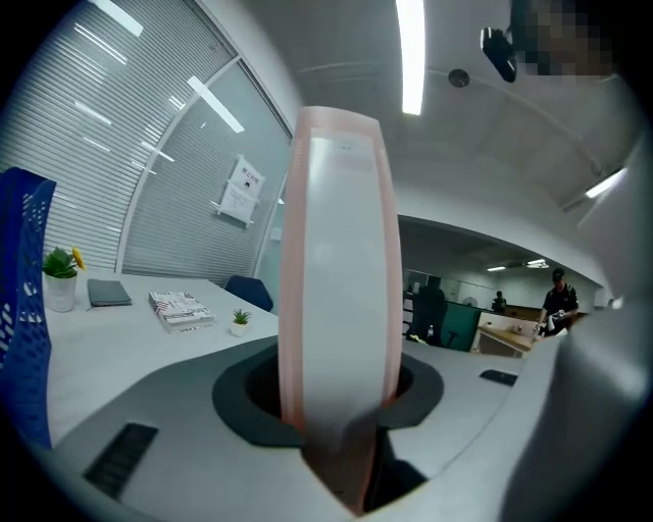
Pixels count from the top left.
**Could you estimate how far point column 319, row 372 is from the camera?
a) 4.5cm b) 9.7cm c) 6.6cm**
c) 6.6cm

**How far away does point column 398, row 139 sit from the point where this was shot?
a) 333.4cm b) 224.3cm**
b) 224.3cm

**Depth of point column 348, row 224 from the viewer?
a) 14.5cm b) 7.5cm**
b) 7.5cm

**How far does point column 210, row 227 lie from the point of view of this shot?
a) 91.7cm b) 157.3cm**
a) 91.7cm

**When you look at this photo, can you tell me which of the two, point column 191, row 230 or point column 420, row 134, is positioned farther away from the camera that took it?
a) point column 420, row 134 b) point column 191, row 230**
a) point column 420, row 134

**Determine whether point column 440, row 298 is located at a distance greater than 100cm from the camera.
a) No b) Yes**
b) Yes

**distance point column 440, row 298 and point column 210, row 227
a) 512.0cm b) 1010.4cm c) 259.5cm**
c) 259.5cm

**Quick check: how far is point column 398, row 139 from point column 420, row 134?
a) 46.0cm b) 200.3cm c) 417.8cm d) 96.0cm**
a) 46.0cm

